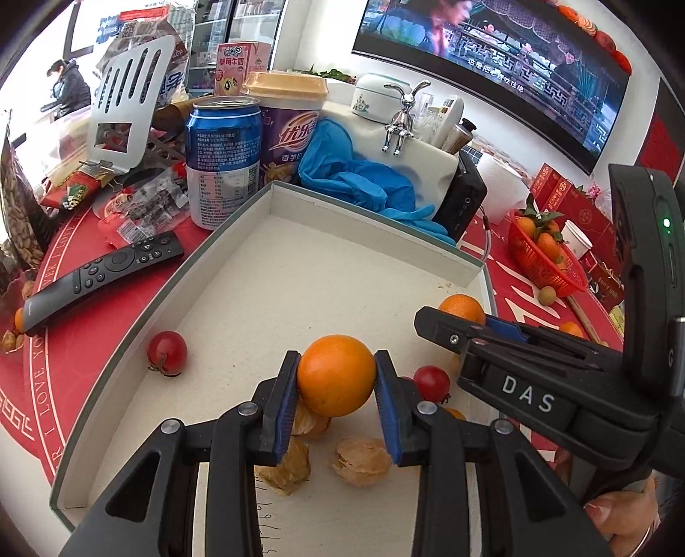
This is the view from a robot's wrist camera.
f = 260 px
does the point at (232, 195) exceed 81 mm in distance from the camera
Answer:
yep
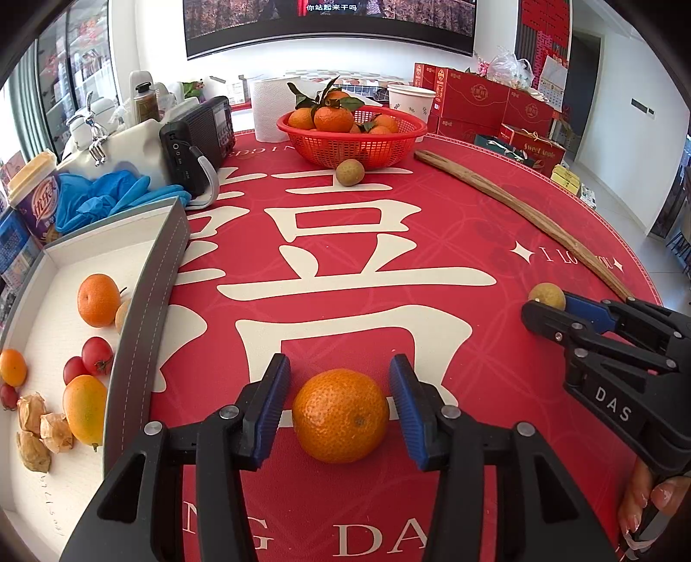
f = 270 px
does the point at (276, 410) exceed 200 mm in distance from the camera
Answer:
nope
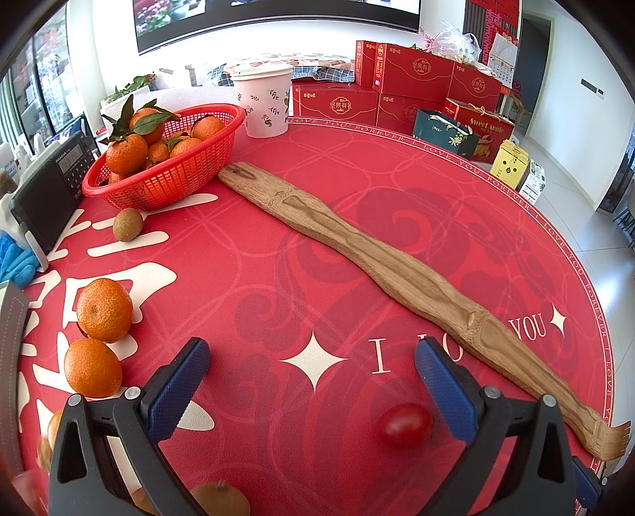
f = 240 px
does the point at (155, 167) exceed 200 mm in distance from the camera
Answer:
nope
